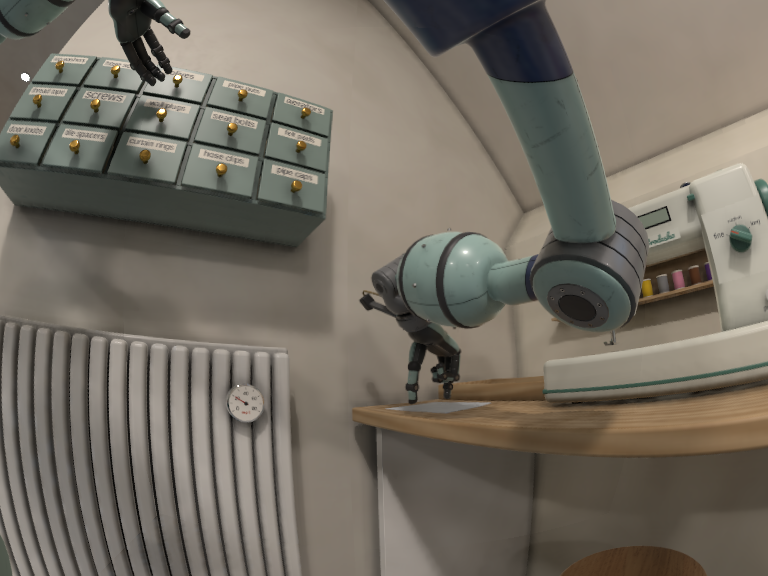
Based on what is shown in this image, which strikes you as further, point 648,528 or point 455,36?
point 648,528

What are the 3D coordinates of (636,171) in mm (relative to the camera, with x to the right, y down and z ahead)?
(800, -369, 797)

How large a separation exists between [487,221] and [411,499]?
0.864 metres

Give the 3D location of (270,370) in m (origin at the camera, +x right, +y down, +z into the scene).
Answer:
(-0.185, 0.134, 0.510)

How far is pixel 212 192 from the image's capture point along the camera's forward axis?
1.453ft

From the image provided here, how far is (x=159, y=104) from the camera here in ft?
1.311

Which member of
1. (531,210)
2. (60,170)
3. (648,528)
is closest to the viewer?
(60,170)

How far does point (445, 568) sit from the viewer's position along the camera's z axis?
1.985ft

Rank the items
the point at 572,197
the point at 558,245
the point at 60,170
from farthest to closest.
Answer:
the point at 60,170, the point at 558,245, the point at 572,197

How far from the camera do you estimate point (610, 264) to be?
0.632ft

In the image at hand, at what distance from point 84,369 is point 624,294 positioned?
24.56 inches

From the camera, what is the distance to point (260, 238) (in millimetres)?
609

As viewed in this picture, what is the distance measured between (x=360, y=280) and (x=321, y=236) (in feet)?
0.425

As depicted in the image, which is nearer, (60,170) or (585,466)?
(60,170)

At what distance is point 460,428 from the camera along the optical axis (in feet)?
1.261

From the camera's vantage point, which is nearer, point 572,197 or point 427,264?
point 572,197

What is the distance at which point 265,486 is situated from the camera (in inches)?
17.14

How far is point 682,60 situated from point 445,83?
0.888m

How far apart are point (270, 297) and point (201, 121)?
0.347 metres

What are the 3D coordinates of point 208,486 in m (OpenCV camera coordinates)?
(-0.262, 0.297, 0.387)

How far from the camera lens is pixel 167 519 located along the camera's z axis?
1.096 feet

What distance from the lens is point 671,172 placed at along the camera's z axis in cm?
63.7

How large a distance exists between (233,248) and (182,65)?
0.511m
